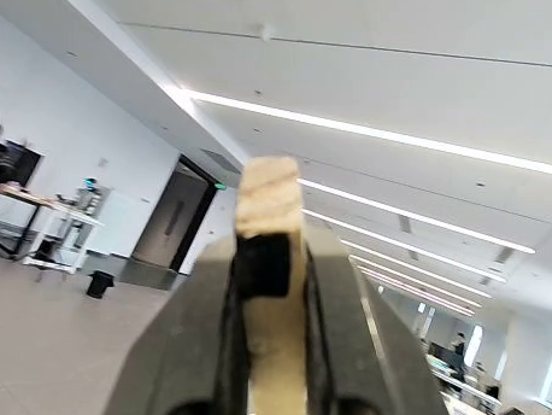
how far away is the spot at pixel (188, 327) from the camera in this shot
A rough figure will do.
6 centimetres
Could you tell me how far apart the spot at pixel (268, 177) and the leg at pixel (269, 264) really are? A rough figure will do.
3 centimetres
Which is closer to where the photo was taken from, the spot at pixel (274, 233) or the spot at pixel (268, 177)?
the spot at pixel (274, 233)
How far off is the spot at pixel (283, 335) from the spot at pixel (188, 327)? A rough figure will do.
2 centimetres
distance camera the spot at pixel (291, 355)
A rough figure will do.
8 centimetres
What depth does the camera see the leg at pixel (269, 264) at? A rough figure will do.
7 centimetres
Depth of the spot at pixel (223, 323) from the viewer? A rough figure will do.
6 centimetres
